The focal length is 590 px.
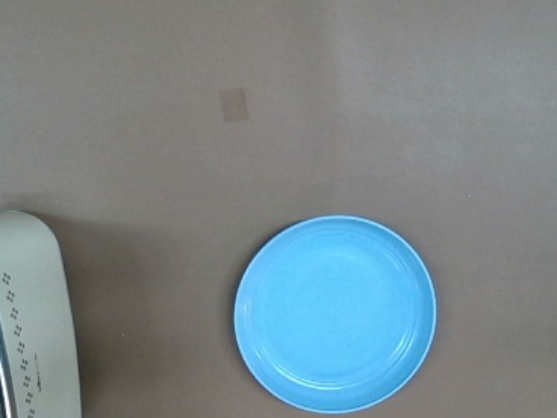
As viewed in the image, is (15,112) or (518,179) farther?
(518,179)

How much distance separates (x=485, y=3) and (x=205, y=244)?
1.162 feet

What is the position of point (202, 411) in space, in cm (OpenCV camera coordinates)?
(-7.9, 20.8, 58.6)

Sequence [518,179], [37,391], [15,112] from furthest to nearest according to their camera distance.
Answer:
[518,179] → [15,112] → [37,391]

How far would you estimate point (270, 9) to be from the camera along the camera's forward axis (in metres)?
0.566

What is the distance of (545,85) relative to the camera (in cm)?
58.9

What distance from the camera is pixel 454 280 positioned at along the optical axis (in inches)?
23.44

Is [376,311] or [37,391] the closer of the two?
[37,391]

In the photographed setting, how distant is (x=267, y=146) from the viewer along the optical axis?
0.574m

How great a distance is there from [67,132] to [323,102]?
0.245 m

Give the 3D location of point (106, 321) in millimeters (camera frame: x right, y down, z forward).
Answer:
(-171, 112, 573)

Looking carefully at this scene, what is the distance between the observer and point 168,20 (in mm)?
560

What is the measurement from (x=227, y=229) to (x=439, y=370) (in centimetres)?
26.4

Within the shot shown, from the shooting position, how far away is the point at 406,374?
1.894ft

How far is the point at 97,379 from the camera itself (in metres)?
0.576

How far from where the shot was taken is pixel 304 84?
0.573 metres

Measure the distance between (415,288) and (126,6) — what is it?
1.257 ft

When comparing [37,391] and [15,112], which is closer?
[37,391]

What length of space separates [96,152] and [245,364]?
25.5 cm

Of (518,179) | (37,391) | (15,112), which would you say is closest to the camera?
(37,391)

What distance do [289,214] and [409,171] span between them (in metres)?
0.125

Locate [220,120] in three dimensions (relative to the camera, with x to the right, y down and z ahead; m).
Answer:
(-0.056, -0.083, 0.569)

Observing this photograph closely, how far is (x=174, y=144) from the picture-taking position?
0.568 metres
